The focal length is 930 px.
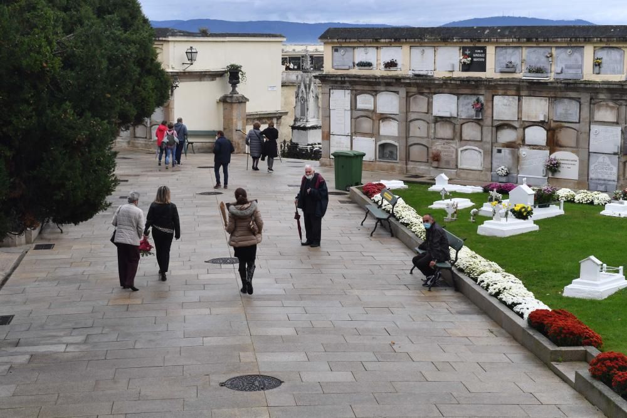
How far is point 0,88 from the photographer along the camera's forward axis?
1152cm

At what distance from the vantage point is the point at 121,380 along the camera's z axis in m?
10.9

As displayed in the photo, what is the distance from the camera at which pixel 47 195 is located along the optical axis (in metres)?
12.4

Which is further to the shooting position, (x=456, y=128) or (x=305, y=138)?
(x=305, y=138)

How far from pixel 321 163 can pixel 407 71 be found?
5.17 metres

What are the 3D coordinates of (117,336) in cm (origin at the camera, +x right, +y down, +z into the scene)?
(-267, 175, 1273)

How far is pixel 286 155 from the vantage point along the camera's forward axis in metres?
42.5

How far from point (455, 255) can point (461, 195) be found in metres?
8.47

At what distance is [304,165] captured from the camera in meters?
33.9

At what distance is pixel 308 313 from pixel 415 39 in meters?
17.6

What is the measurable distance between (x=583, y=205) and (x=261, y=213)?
8044 mm

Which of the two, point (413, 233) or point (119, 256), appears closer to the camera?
point (119, 256)

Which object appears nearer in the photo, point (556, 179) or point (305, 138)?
point (556, 179)

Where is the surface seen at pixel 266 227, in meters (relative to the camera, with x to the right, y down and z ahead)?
(-1.07, 0.42, 21.36)

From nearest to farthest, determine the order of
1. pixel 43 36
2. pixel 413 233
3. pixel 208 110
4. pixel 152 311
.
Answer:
pixel 43 36 < pixel 152 311 < pixel 413 233 < pixel 208 110

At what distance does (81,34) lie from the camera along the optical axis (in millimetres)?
12641

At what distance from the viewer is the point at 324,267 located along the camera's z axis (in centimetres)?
1744

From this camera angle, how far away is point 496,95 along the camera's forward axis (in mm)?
28016

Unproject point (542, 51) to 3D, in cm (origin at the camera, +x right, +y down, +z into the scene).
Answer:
(659, -452, 2681)

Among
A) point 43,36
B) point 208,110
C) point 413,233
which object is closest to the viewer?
point 43,36

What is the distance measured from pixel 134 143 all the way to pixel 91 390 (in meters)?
29.4

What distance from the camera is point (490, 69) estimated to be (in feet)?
92.4

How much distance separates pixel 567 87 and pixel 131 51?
1470 cm
